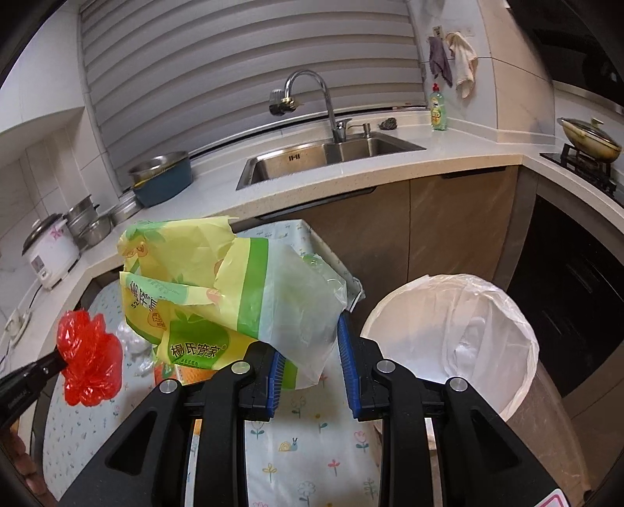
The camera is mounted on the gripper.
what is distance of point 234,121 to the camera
0.910 m
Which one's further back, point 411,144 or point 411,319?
point 411,144
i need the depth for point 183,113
0.823 m
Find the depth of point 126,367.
0.292 m
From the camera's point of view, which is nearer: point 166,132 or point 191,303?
point 191,303
